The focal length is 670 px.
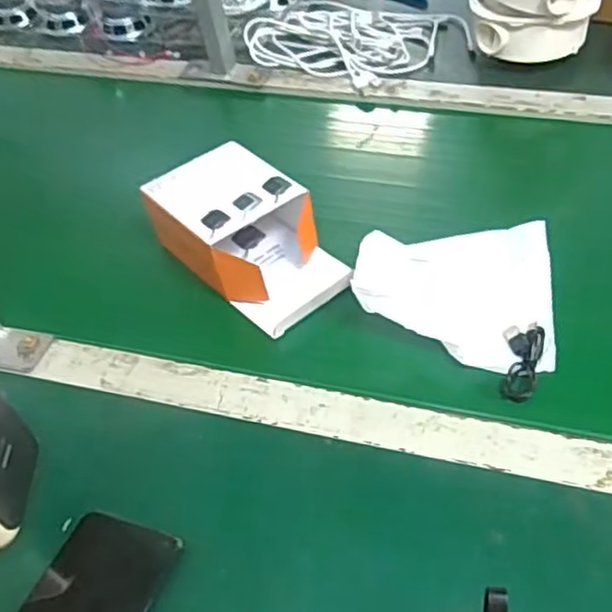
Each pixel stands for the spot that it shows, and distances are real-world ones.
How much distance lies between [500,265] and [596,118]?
26.0cm

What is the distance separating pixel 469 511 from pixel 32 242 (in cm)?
98.8

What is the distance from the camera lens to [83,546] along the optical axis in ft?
1.697

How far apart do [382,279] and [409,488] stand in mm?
185

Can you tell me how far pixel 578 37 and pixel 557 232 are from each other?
23.9 cm

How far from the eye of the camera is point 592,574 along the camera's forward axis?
367 mm

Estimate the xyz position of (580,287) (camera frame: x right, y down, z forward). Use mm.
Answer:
(400, -27, 947)

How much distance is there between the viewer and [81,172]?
1.171 meters

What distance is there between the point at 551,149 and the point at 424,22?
23.0cm

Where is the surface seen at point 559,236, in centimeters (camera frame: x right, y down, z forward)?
(34.6, -9.3, 89.4)

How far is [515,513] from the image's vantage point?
40.2cm

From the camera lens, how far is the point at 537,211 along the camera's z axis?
87.5 cm

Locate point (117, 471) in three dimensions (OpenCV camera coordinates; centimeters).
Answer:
(-12.8, 11.7, 47.9)

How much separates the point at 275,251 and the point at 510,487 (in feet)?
1.014

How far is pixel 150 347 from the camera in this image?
1.199m

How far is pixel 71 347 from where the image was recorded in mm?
571

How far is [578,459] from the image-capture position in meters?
0.424

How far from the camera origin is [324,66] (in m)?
0.843
